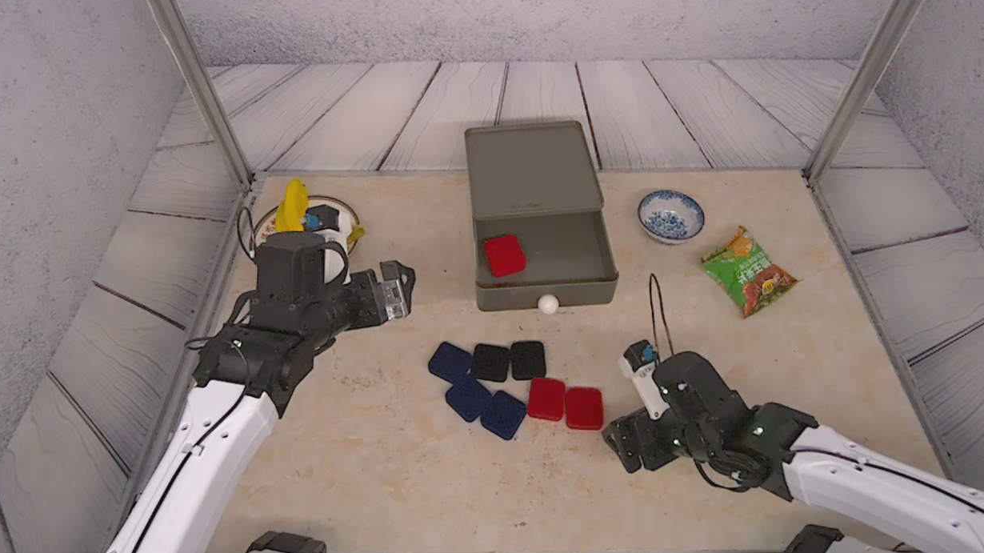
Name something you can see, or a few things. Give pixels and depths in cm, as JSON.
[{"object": "blue white ceramic bowl", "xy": [672, 218], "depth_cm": 113.8}, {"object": "green snack packet", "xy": [742, 267], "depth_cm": 101.2}]
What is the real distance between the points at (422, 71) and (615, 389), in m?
0.639
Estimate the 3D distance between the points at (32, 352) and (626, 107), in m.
0.983
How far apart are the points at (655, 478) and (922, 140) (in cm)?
68.5
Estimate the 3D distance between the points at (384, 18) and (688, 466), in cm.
84.7
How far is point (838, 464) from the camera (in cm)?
54.4
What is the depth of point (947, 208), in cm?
91.5
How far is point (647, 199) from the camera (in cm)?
113.3
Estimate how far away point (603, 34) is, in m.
1.044
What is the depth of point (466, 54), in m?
1.070
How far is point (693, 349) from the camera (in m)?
0.988
